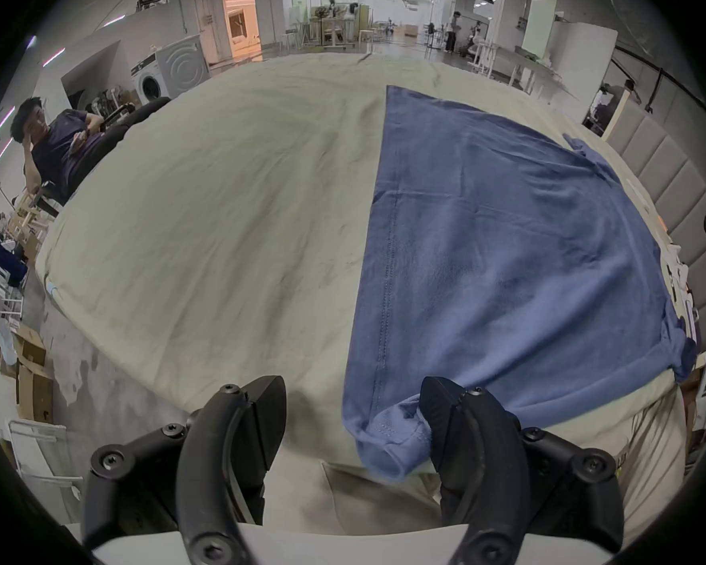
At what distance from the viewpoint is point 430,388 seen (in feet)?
0.340

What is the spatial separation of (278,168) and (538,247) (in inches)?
10.01

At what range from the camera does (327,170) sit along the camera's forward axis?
19.4 cm

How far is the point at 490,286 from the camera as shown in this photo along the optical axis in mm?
142

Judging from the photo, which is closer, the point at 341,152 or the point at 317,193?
the point at 317,193

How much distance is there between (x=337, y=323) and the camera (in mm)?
132

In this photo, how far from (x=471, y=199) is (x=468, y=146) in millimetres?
109

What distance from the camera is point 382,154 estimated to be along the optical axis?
0.208 m

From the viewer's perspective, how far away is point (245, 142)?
22.8 centimetres

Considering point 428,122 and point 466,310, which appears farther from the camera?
point 428,122

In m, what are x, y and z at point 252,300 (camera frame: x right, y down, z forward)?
(-0.064, 0.012, 0.136)

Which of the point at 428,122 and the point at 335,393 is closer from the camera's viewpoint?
the point at 335,393

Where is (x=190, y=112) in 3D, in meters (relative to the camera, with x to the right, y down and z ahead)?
(-0.373, -0.386, 0.332)

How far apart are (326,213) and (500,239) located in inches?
5.65

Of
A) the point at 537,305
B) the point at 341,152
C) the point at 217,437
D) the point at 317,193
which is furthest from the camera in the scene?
the point at 341,152

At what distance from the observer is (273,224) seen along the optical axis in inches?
6.47

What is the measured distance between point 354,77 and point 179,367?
0.579 m

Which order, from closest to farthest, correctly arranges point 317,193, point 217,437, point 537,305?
point 217,437, point 537,305, point 317,193

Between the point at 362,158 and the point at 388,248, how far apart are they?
0.112 metres

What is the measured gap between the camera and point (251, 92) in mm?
346

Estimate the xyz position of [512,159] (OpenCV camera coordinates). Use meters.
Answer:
(0.213, -0.164, 0.226)

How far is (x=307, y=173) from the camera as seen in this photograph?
193mm

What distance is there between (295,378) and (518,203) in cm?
25.1
